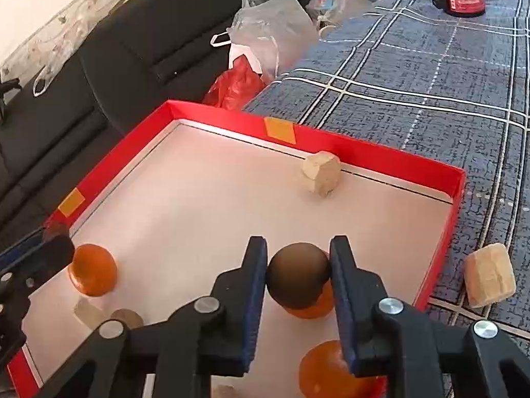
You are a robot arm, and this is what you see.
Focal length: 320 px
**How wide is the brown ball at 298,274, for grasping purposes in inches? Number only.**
0.9

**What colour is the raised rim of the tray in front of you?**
The tray's rim is red.

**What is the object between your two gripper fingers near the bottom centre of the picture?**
It is a dark brown ball.

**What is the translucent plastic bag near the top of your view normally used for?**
Carrying or holding things

